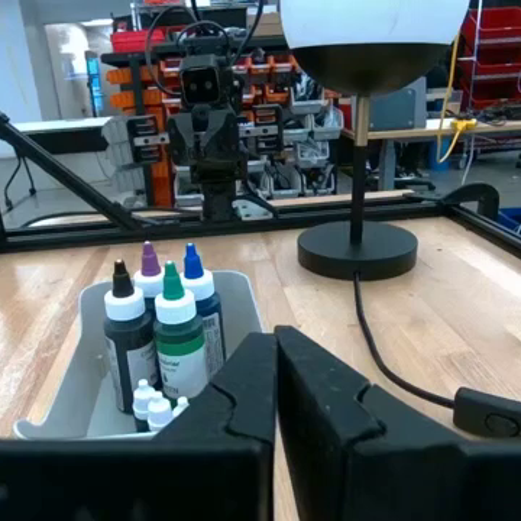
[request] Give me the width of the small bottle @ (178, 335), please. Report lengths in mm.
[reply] around 32 mm
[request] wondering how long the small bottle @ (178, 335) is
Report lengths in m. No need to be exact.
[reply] around 0.09 m
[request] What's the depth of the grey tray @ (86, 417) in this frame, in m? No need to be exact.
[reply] around 0.34 m
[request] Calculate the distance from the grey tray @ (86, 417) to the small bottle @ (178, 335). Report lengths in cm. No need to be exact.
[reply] around 10 cm
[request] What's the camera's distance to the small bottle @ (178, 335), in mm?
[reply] around 320 mm
